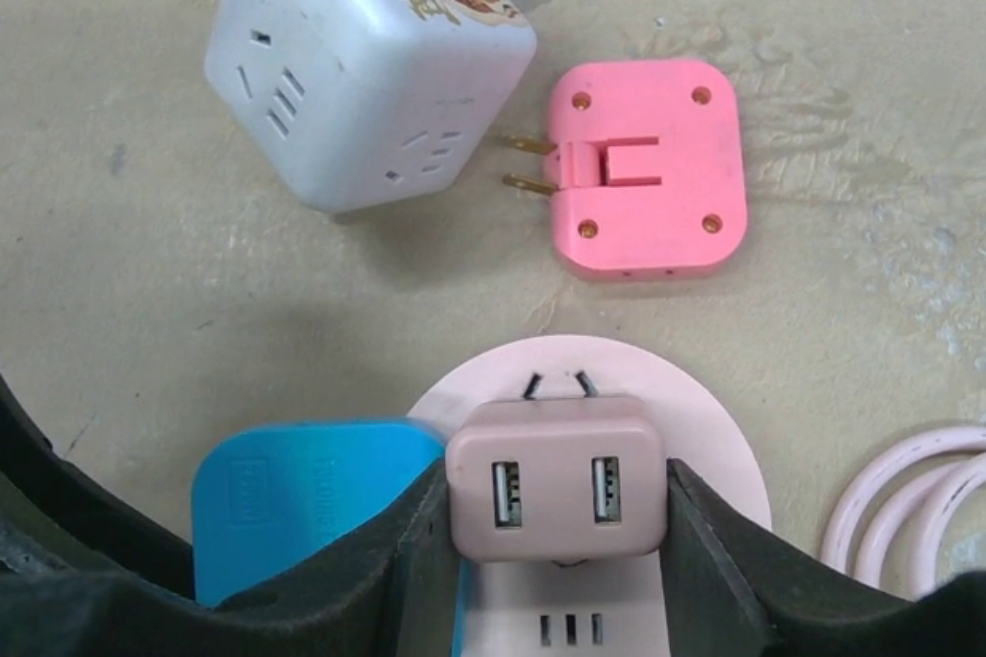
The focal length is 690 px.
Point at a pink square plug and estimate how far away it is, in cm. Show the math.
Position in the image: (644, 167)
Opposite edges: (506, 180), (742, 162)
Span in the image = √((742 − 506)² + (180 − 162)²) = 237 px
Real span ≈ 7.0 cm
Distance = focal length × real span / span in the image = 690 × 7.0 / 237 = 20.4 cm
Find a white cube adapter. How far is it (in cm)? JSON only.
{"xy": [368, 56], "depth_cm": 14.7}
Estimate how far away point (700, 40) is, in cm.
22.4
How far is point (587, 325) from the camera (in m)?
0.211
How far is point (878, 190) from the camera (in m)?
0.217
